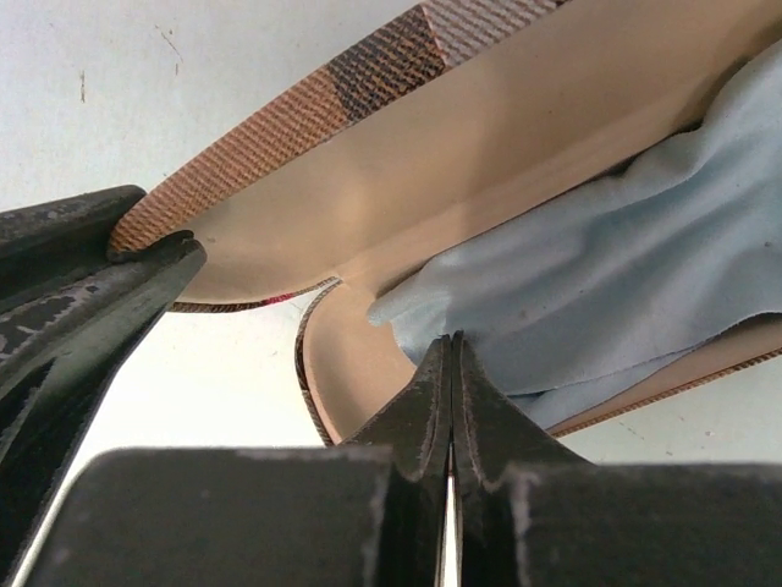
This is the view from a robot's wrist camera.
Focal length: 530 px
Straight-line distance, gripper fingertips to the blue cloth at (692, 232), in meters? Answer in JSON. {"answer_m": 0.070}
